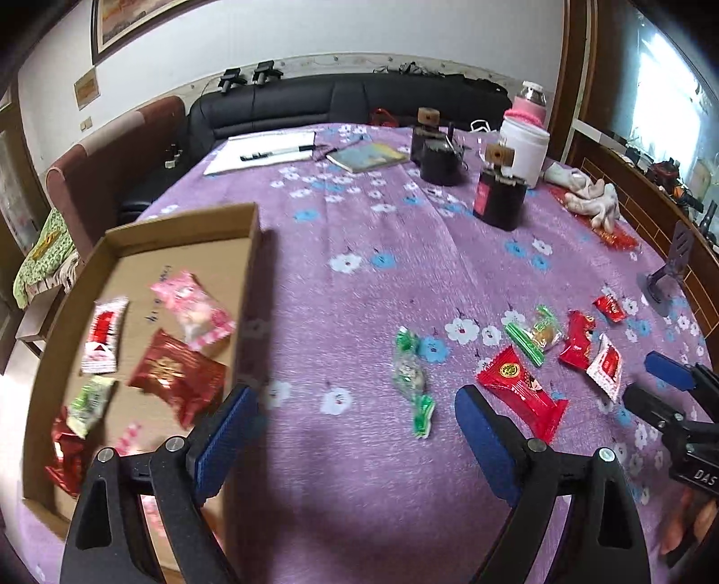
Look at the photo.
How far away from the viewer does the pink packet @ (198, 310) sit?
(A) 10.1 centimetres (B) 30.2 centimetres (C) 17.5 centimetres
C

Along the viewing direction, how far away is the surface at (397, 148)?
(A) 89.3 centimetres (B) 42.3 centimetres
B

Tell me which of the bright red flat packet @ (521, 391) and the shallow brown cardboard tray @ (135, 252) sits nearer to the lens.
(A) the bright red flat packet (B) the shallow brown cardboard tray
A

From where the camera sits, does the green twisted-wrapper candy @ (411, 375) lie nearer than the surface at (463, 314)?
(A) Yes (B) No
A

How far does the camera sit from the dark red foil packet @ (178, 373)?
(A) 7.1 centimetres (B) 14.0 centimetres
B

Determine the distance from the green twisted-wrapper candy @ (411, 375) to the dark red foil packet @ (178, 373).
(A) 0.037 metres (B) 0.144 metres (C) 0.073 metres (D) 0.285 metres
B

